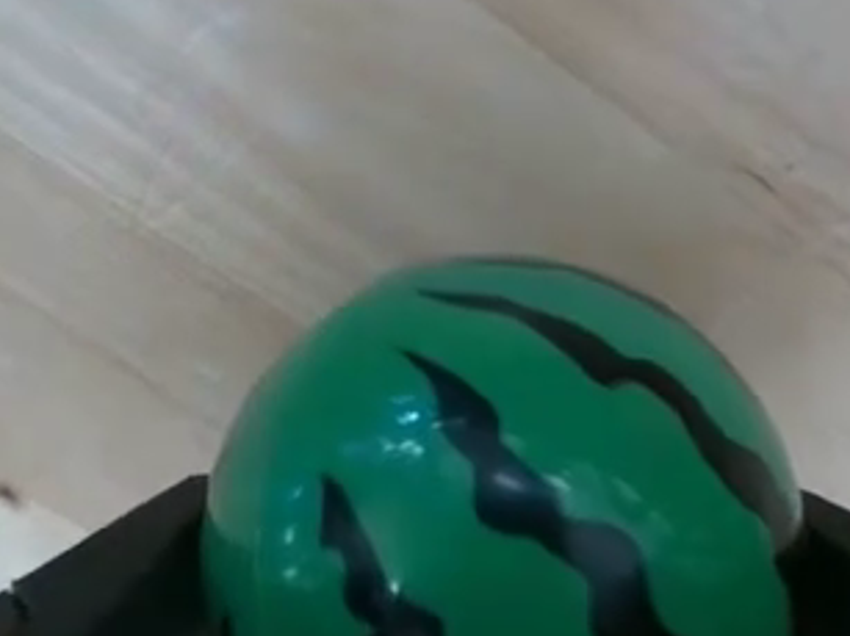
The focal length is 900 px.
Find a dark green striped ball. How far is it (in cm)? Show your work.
Pixel: (505, 499)
Opposite edges: (206, 558), (773, 558)
Size in pixels = 773 - 206 = 567 px
Real size ≈ 5.2 cm
Depth = focal length * real size / size in pixels = 900 * 5.2 / 567 = 8.3 cm
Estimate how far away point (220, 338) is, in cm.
12.0
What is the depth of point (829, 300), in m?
0.11
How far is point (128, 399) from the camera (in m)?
0.12
